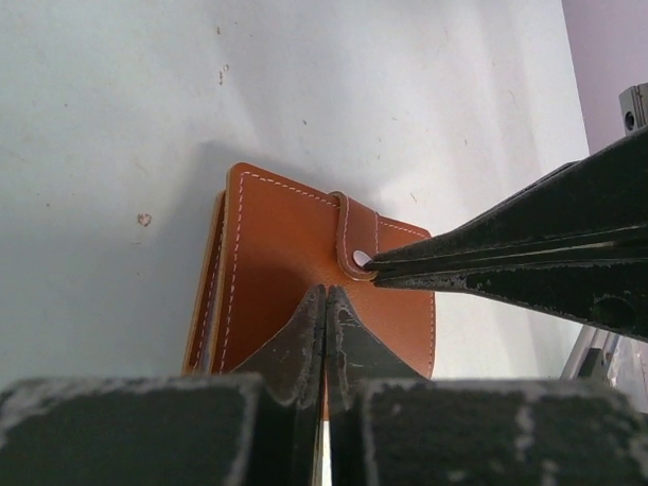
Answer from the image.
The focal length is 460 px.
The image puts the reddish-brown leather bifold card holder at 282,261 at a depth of 14.4 cm.
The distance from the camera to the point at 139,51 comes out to 13.4 cm.
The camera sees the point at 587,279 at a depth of 9.9 cm.
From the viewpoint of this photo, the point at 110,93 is 12.7 cm away.
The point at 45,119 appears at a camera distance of 11.5 cm.
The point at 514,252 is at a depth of 11.3 cm.
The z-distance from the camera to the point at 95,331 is 12.0 cm.
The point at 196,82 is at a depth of 14.7 cm.
